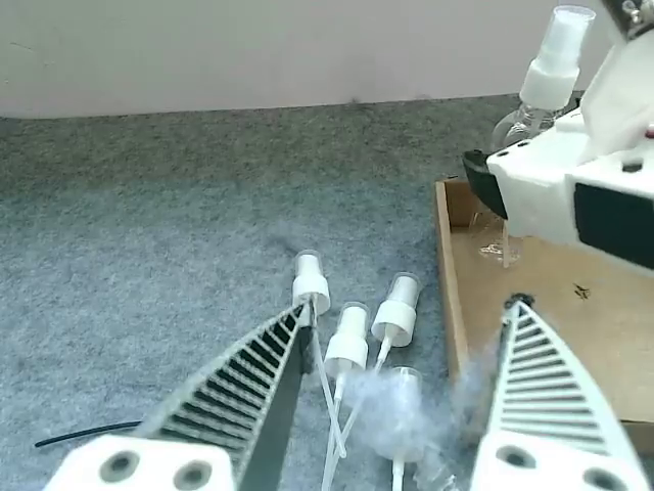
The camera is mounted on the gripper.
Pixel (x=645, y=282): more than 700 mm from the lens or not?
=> No
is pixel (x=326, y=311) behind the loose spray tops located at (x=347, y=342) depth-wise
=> Yes
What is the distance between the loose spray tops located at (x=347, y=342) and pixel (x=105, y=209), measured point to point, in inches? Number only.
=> 9.5
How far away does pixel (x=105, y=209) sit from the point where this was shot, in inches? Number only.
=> 14.7
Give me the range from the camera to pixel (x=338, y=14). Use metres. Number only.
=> 0.387
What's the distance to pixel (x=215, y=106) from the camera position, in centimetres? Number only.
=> 45.8
